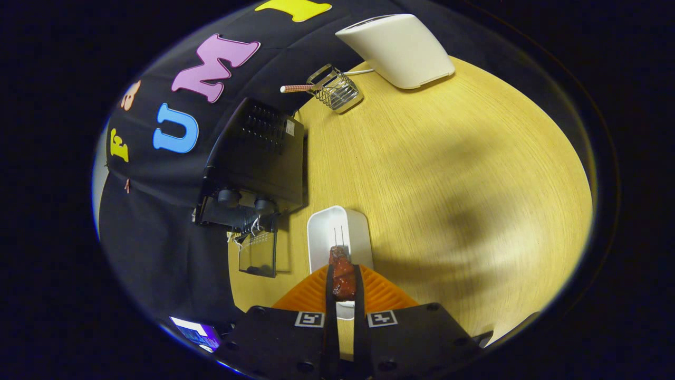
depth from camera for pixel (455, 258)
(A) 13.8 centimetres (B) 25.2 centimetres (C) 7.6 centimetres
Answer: A
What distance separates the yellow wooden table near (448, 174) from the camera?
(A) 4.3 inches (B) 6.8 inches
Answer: B
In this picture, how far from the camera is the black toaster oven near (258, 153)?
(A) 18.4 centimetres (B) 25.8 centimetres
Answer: B
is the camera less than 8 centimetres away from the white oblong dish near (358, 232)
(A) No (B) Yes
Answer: A
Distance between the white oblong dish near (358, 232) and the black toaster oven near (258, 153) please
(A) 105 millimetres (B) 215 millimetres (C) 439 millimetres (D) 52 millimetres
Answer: B
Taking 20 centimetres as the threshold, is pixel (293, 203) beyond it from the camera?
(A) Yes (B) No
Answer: A
